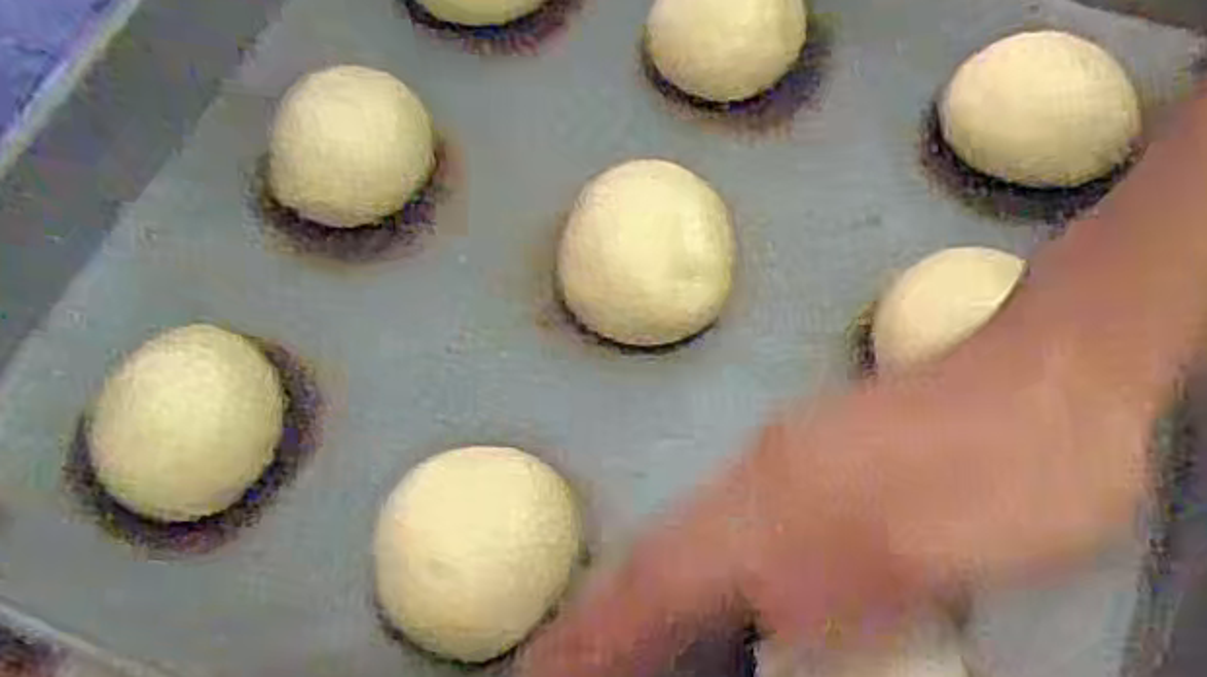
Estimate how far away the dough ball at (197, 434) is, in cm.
40.3
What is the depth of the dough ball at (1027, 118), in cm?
45.9
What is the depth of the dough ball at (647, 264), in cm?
43.7
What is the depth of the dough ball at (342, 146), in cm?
46.3
